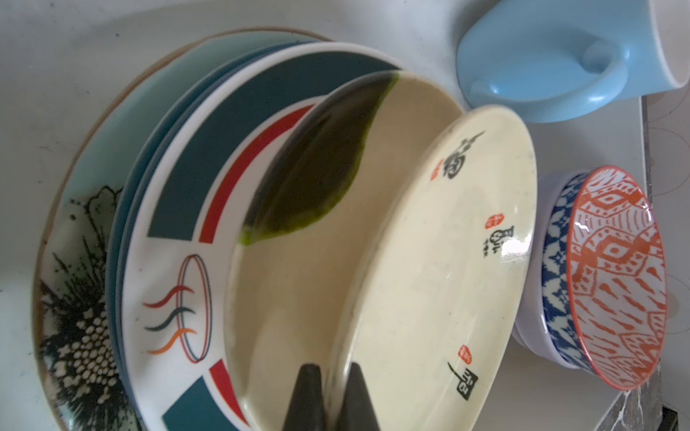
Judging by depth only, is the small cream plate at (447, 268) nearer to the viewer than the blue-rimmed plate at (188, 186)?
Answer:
No
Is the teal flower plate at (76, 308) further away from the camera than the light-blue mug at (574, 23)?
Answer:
No
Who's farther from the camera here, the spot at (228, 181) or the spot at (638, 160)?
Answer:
spot at (638, 160)
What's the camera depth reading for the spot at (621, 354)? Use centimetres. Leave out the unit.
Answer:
21.7
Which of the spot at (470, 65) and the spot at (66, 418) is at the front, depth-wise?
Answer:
spot at (66, 418)
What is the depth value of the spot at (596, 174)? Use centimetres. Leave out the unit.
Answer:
19.3
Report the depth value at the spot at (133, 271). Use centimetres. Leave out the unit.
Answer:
9.5
